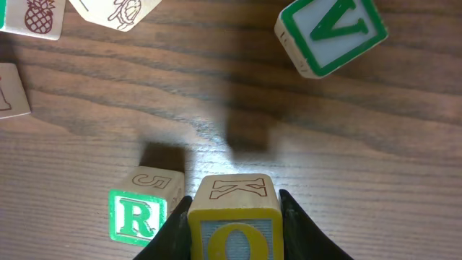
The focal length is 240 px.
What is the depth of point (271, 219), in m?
0.08
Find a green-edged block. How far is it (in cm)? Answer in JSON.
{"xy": [137, 209], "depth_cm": 11.5}
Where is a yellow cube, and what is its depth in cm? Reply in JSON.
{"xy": [234, 216], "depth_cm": 7.6}
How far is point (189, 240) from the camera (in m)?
0.08
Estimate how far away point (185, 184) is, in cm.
14.2
